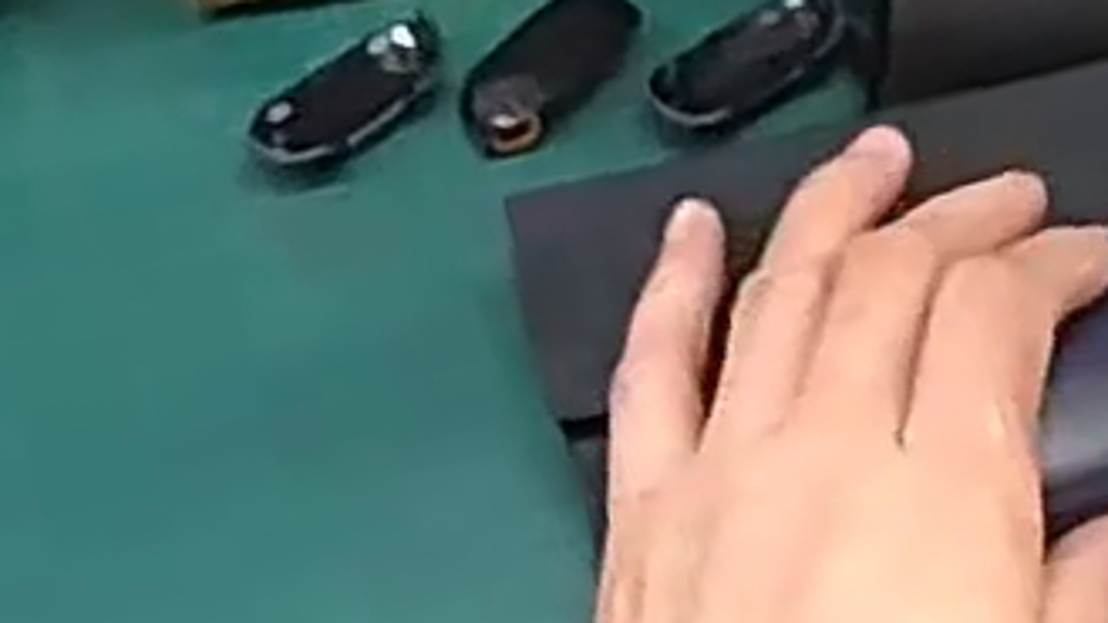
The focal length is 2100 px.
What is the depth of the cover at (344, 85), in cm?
41.8
